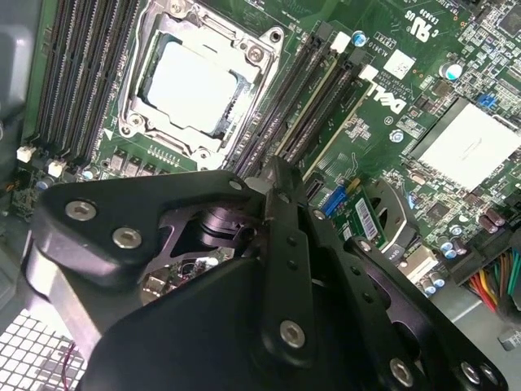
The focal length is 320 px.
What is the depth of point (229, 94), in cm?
18.5
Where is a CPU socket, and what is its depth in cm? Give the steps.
Location: (203, 72)
Opposite edges: (178, 152), (217, 16)
Size in pixels = sqrt((217 - 178)^2 + (152 - 16)^2) = 141 px
True size: about 8.3 cm
Distance = focal length * true size / size in pixels = 320 * 8.3 / 141 = 18.8 cm
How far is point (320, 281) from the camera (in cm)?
10.1
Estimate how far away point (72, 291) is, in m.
0.067
